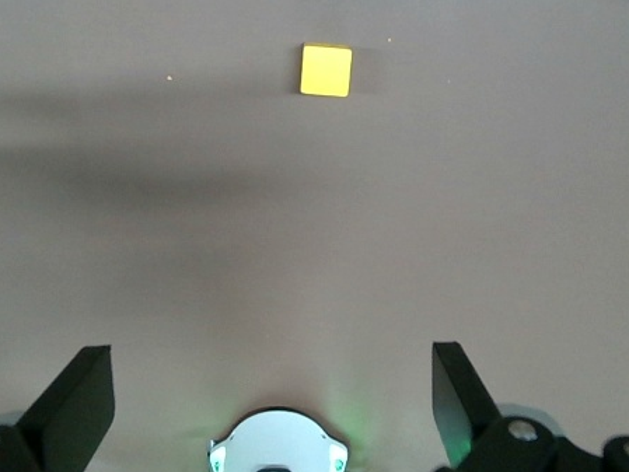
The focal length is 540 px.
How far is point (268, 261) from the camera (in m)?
0.679
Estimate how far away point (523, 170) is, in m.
0.643
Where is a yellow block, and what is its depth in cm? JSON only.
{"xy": [325, 62], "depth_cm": 56.4}
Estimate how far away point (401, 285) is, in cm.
68.8
